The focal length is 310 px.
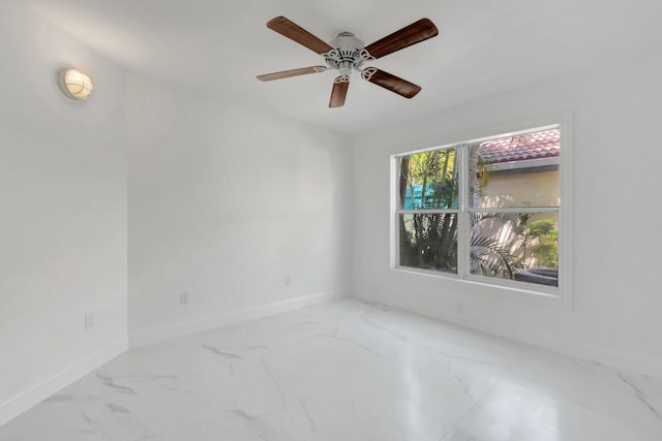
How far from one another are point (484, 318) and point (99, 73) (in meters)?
4.13

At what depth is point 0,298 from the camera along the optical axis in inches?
69.0

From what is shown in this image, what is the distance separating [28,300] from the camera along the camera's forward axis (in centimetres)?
191

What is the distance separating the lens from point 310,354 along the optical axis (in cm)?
266

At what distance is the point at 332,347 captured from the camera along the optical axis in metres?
2.81

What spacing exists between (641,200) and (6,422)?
14.6 feet

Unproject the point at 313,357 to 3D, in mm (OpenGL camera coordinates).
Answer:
(-144, -1158, -2596)

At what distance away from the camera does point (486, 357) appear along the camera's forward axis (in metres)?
2.61

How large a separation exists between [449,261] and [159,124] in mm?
3424

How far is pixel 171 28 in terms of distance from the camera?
2035mm

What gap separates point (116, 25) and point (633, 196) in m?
3.94

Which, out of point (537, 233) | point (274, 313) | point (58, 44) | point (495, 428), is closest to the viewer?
point (495, 428)

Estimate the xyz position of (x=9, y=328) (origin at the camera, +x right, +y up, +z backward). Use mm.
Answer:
(-1876, -635, -1801)

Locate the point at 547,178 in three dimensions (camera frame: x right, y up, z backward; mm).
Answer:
(2069, 405, -2943)

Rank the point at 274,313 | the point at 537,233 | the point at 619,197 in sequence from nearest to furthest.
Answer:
the point at 619,197 < the point at 537,233 < the point at 274,313

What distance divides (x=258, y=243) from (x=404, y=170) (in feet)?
7.09

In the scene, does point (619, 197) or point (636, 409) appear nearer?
point (636, 409)

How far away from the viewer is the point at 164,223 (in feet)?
9.62

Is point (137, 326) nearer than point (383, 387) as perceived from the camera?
No

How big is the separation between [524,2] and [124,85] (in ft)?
9.93

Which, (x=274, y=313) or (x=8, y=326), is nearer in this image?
(x=8, y=326)

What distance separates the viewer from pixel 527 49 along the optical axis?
225 cm

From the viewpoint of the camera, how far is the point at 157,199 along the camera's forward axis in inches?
113
